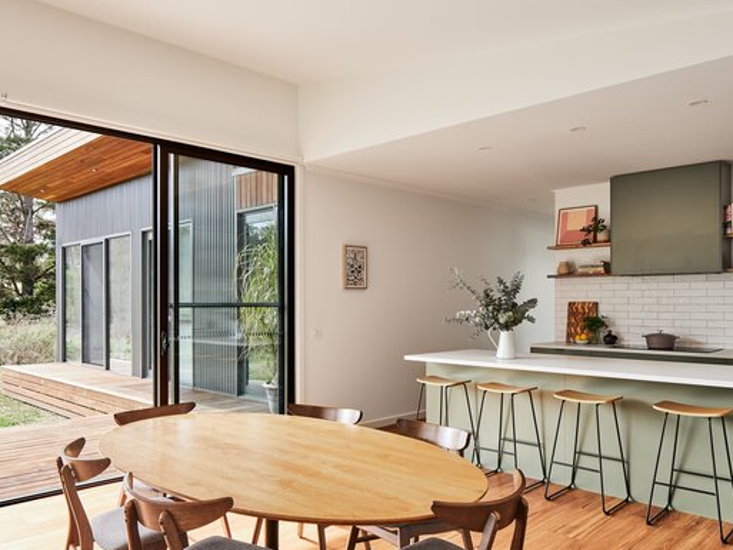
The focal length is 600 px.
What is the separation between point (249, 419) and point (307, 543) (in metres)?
0.82

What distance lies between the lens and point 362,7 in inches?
141

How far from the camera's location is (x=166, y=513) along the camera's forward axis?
172 centimetres

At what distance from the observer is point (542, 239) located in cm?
888

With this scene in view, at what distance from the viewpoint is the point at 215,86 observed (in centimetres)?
483

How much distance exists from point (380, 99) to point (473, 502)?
3654mm

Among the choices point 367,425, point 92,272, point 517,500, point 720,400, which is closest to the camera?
point 517,500

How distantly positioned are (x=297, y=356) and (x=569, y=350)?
272 cm

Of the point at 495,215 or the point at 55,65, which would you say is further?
the point at 495,215

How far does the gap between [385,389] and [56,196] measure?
14.8ft

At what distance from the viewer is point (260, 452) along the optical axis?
2435 mm

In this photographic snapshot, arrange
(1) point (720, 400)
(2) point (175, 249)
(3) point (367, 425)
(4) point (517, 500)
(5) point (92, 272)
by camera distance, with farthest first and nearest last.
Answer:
(5) point (92, 272) > (3) point (367, 425) > (2) point (175, 249) > (1) point (720, 400) > (4) point (517, 500)

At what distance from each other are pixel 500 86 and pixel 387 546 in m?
2.91

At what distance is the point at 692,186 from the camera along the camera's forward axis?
551 centimetres

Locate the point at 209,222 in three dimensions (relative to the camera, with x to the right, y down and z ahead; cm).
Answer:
(-129, -43, 498)

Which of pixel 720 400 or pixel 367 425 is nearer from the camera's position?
pixel 720 400

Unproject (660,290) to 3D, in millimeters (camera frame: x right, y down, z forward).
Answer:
(2989, 160, 6065)

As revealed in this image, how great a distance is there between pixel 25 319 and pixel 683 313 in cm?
634

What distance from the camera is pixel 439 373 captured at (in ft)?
16.5

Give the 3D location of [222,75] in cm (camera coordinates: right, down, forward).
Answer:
(-116, -160, 487)

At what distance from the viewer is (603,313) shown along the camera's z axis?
650 centimetres

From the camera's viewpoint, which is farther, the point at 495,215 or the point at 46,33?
the point at 495,215

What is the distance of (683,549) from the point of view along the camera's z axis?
3.23 m
